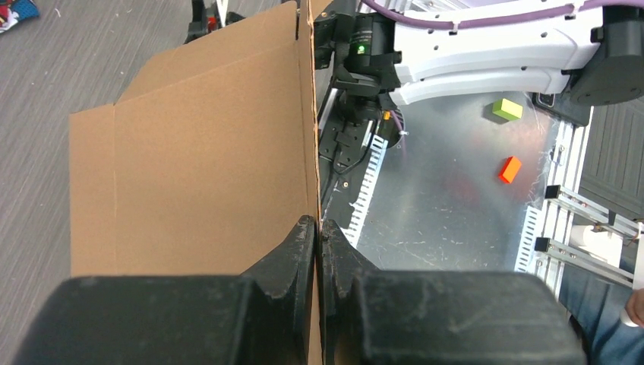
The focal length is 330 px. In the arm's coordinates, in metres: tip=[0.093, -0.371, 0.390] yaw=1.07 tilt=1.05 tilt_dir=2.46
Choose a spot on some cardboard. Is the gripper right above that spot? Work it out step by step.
Cardboard: at (216, 155)
Going straight down, the gripper lands at: (247, 231)
Offset right in the picture ≈ -0.045 m
Offset up in the picture ≈ 0.044 m
Picture right, in the arm's axes = (cos(yaw), sin(yaw)) = (cos(1.07), sin(1.07)) = (0.480, 0.877)
Picture up, in the arm's axes = (-sin(yaw), cos(yaw)) = (-0.877, 0.480)
Move = offset right × picture right + offset up × picture up = -0.045 × (0.480, 0.877) + 0.044 × (-0.877, 0.480) = (-0.060, -0.018) m
Target = tip + move = (0.093, -0.371) + (-0.060, -0.018) = (0.033, -0.389) m
Distance to move = √((-0.060)² + (-0.018)²) = 0.063 m
Lined up (within 0.02 m)? 0.063 ≥ 0.02, so no
